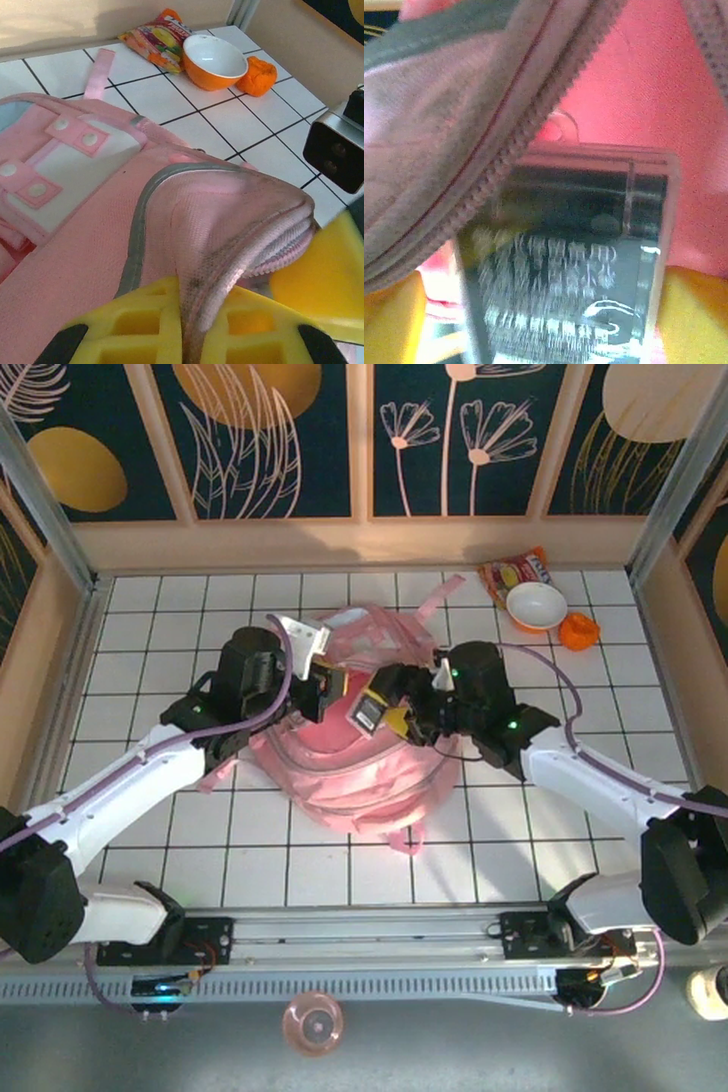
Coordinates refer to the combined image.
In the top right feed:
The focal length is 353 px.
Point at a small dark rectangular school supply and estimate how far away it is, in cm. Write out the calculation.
Pixel: (566, 270)
Edges: (460, 255), (666, 255)
Size in the image = 666 − 460 = 206 px
Physical size ≈ 4.5 cm
Distance = focal length × physical size ÷ size in the image = 353 × 4.5 ÷ 206 = 7.7 cm
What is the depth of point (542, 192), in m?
0.072
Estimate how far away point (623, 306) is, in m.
0.080
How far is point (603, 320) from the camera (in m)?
0.082
